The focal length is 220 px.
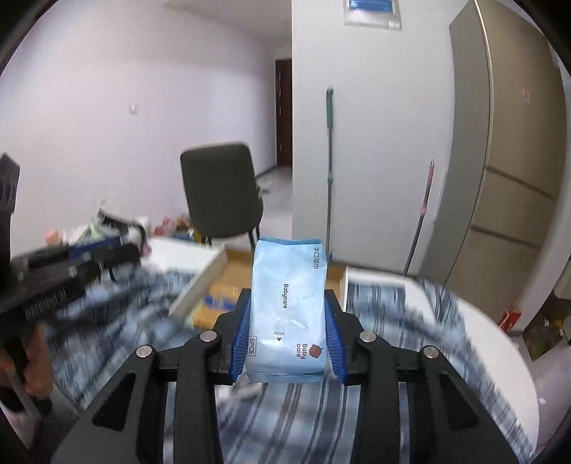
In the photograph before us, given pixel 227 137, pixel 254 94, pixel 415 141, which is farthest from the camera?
pixel 254 94

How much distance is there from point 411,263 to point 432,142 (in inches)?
32.24

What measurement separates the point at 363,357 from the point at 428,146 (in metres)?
1.29

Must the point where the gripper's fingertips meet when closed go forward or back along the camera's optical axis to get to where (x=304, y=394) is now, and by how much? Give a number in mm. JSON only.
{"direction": "forward", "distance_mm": 92}

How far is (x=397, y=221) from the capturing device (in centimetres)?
123.7

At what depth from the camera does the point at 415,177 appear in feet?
3.50

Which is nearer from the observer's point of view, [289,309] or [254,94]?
[289,309]

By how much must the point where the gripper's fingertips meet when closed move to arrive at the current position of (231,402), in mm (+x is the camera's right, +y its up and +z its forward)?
(-65, -163, 77)

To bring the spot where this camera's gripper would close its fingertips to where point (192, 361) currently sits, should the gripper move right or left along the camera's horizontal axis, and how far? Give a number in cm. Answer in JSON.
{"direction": "left", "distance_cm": 3.2}

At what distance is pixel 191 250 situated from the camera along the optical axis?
1.642ft

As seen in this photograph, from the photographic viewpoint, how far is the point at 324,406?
204 mm

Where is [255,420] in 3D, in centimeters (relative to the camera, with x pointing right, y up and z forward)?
(-3.4, -21.4, 19.0)

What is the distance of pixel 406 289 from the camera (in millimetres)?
375

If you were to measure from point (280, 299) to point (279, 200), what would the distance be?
2.67 meters

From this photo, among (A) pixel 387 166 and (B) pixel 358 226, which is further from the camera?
(B) pixel 358 226

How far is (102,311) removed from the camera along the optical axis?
27.5cm

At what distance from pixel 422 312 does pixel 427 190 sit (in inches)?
28.14

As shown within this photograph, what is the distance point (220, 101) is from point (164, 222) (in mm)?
1609

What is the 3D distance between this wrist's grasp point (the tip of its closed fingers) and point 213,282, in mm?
295

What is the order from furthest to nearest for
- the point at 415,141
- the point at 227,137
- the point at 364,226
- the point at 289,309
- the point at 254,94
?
the point at 254,94 → the point at 227,137 → the point at 364,226 → the point at 415,141 → the point at 289,309

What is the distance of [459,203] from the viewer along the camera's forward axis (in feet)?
2.54

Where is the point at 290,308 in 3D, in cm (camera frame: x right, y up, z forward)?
(0.3, -3.5, 10.6)

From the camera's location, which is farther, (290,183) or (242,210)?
(290,183)

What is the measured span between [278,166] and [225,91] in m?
2.05

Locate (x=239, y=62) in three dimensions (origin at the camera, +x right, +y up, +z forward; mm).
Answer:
(-623, 2415, 2263)

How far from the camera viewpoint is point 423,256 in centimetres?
127.6

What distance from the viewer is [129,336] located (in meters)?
0.26
